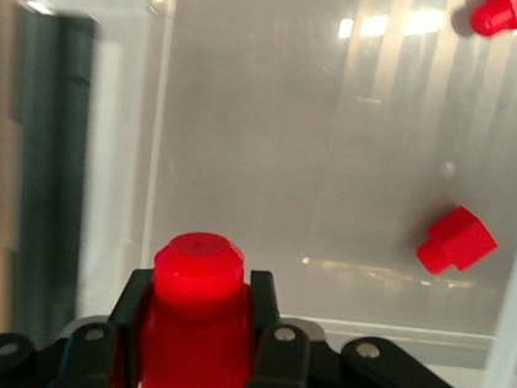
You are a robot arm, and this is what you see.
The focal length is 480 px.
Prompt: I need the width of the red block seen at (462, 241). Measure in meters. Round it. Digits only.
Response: 0.06

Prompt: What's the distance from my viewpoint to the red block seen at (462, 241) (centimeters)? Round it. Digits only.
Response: 38

